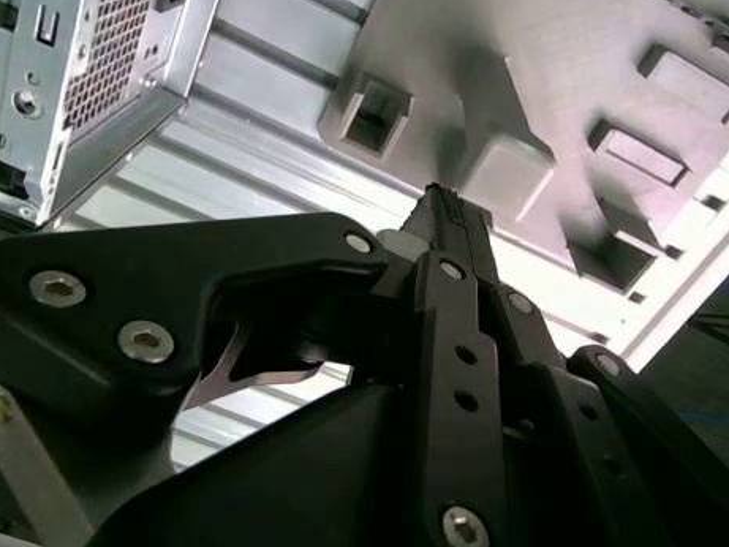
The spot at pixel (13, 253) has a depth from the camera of 8 cm.
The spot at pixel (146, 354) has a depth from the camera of 8 cm.
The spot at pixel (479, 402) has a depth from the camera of 9 cm.
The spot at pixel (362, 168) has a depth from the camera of 38 cm.
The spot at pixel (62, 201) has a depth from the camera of 24 cm.
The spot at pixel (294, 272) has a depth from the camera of 10 cm.
